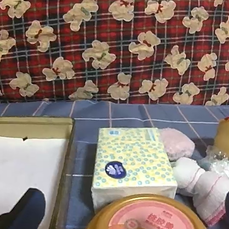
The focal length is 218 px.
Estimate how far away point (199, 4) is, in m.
0.46
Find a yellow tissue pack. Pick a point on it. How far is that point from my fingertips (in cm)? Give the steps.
Where the fingertips would meet: at (133, 184), depth ~ 13.1 cm
Yellow tissue pack: at (132, 166), depth ~ 24.5 cm
Forward = object depth - fingertip depth = 24.5 - 13.1 = 11.4 cm
Right of the fingertips ~ -0.2 cm
Down from the fingertips ~ 0.9 cm
Total distance = sqrt(forward**2 + right**2 + down**2) = sqrt(11.4**2 + (-0.2)**2 + 0.9**2) = 11.4 cm
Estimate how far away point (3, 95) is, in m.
0.49
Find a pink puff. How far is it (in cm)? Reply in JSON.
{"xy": [176, 143], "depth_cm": 34.0}
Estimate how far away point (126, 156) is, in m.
0.26
